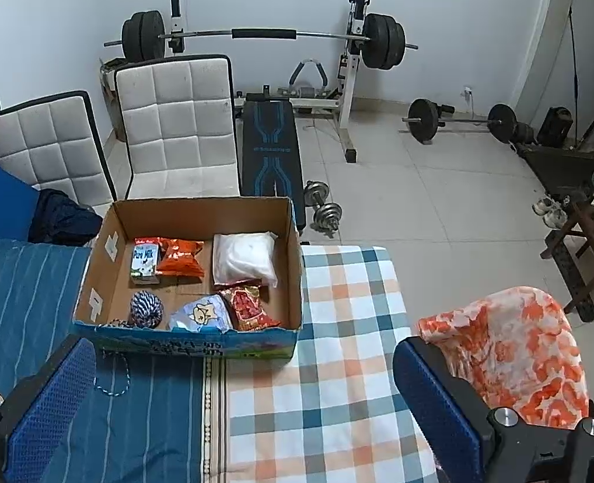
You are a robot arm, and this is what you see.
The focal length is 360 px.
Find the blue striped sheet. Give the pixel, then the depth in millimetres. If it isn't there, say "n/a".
(x=2, y=301), 532 millimeters

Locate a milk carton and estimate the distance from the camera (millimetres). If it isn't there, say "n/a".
(x=143, y=260), 606 millimeters

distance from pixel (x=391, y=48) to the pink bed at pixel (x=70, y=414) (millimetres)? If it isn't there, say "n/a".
n/a

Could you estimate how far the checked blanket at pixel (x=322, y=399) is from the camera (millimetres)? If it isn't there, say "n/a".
525 millimeters.

